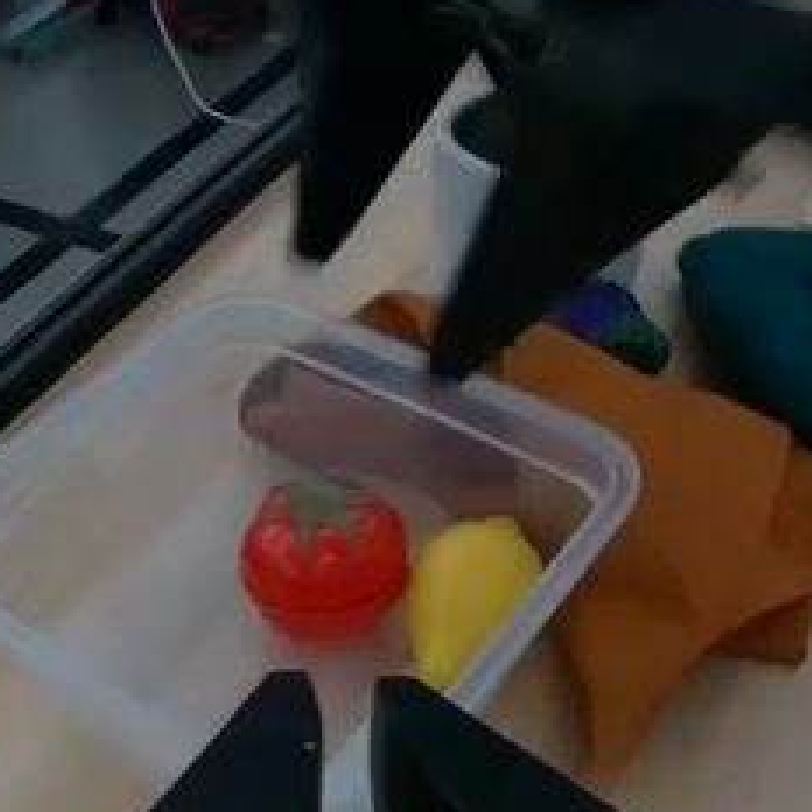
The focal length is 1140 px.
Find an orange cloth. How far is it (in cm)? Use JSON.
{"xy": [761, 526], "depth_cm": 34.3}
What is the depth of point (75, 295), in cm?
51.1
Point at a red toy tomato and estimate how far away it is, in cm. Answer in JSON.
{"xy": [323, 544], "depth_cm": 34.9}
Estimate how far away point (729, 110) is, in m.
0.186
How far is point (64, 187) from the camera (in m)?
2.551
